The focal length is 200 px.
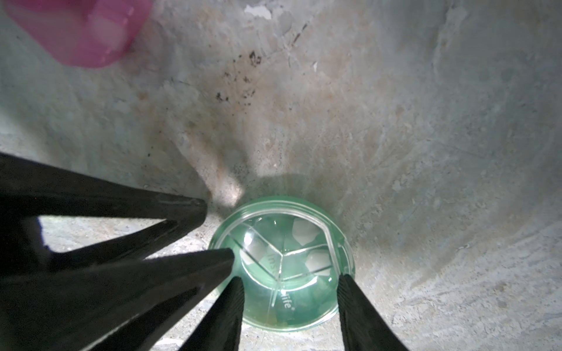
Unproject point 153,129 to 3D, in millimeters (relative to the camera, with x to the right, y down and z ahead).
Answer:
(-67, -21, 101)

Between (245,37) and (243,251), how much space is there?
0.330 feet

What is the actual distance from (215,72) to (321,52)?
0.161 ft

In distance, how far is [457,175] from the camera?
0.332ft

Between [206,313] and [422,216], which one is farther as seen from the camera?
[422,216]

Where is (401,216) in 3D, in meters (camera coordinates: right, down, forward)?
(0.065, 0.022, 0.109)

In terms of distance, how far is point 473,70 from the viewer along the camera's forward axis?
8.7cm

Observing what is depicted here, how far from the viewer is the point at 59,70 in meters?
0.094

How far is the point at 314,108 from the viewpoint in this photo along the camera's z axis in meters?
0.095

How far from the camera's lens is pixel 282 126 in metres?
0.098

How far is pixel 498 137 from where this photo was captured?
0.095 metres

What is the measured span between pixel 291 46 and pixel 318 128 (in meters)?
0.036

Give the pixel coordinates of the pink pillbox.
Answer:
[82,30]

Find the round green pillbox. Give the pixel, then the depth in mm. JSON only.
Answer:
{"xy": [283, 243], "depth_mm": 110}

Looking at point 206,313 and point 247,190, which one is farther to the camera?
point 247,190

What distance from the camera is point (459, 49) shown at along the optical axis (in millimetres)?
85

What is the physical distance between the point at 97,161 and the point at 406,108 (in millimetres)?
162

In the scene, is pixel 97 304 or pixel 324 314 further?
pixel 324 314

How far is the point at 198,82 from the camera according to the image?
0.093m
